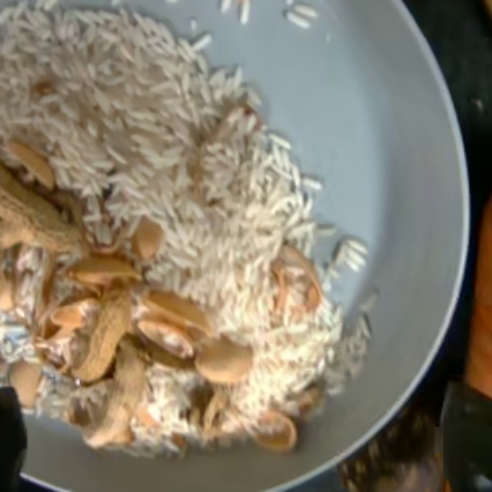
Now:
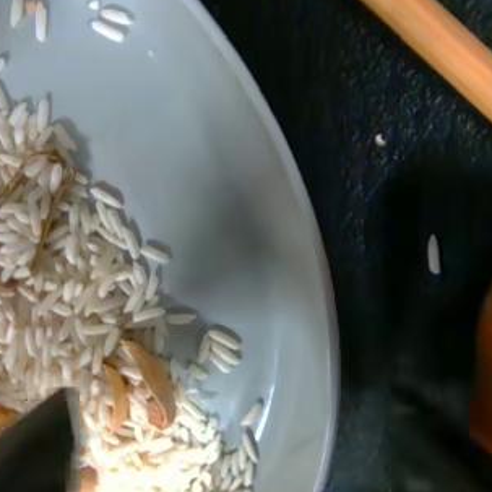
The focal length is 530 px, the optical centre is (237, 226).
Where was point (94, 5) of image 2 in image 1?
[289, 1]
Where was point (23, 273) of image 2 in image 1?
[222, 194]
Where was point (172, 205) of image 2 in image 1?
[329, 147]
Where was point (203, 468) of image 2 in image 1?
[328, 346]
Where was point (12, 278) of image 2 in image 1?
[213, 198]
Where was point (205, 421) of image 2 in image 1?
[332, 309]
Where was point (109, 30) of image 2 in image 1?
[299, 19]
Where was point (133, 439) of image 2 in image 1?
[281, 324]
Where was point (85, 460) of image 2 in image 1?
[248, 340]
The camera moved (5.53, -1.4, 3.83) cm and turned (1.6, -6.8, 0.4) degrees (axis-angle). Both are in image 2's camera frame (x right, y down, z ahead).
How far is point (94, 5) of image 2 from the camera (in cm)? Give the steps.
Match in image 1: (289, 1)
Lens distortion: small
Corrected for the turn = (289, 1) rotated by (-1.6, 6.8, -0.4) degrees = (351, 14)
Disparity in x = 351 - 94 = 257 px
Pixels from centre = 351 - 237 = 114 px
Depth = (focal length * move right - pixels from centre * move ahead) / disparity = (530 * 5.53 - 114 * 3.83) / 257 = (2930.9 - 436.62) / 257 = 2494.28 / 257 = 9.7 cm
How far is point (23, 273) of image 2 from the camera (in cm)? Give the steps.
Match in image 1: (222, 194)
Lens distortion: small
Corrected for the turn = (222, 194) rotated by (-1.6, 6.8, -0.4) degrees = (285, 209)
Disparity in x = 285 - 23 = 262 px
Pixels from centre = 285 - 237 = 48 px
Depth = (focal length * move right - pixels from centre * move ahead) / disparity = (530 * 5.53 - 48 * 3.83) / 262 = (2930.9 - 183.84) / 262 = 2747.06 / 262 = 10.5 cm
